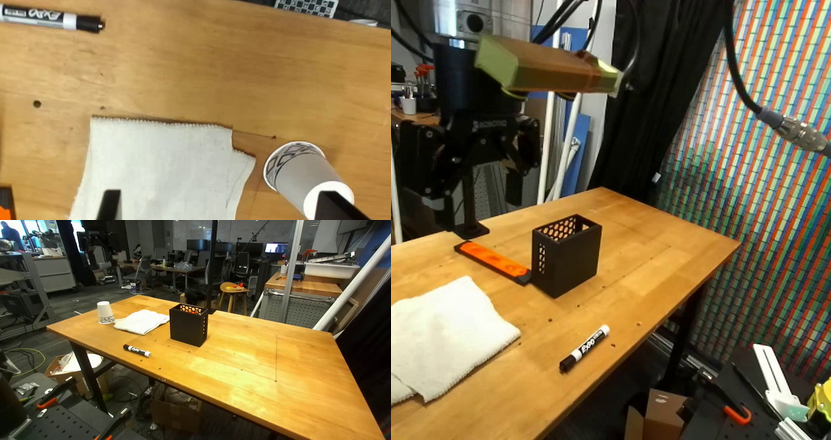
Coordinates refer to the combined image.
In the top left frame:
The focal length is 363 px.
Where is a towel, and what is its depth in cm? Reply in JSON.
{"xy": [163, 190], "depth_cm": 47.1}
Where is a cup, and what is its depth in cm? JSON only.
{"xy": [300, 180], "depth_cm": 38.8}
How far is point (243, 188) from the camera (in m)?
0.474
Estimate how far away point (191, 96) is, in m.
0.430
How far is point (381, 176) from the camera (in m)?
0.468
